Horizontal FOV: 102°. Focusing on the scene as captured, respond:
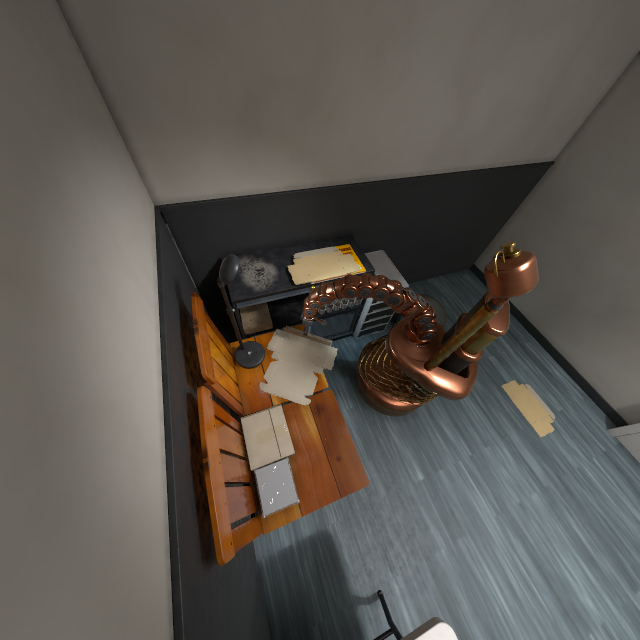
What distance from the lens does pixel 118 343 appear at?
0.566 meters

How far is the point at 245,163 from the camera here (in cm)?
120.8

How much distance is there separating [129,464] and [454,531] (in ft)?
6.040

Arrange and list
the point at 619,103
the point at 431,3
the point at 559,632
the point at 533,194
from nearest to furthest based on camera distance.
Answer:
the point at 431,3 → the point at 559,632 → the point at 619,103 → the point at 533,194

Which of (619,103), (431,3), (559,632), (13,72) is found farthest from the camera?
(619,103)

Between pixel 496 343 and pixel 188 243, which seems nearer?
pixel 188 243

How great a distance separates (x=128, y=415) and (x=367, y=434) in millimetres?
1570

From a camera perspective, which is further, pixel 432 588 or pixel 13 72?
pixel 432 588

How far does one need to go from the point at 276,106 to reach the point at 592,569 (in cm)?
296.0

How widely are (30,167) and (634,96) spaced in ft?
9.249

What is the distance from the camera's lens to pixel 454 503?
1.601 m

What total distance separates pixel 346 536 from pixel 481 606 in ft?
2.504

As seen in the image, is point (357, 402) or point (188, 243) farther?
point (357, 402)

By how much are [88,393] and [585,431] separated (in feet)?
9.600

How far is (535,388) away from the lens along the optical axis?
2102 millimetres

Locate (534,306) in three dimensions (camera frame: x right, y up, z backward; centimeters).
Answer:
(196.0, 12.3, -233.4)

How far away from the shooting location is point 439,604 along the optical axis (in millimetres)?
1342

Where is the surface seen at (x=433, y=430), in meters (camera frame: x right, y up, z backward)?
(0.818, -0.796, -1.840)

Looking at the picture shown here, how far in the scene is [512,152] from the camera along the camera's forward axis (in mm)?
1741

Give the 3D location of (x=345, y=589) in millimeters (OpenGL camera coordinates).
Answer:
(134, -1416, -1342)

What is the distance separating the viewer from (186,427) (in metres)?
0.824

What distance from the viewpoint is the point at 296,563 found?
1.381 meters

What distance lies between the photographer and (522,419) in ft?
6.380
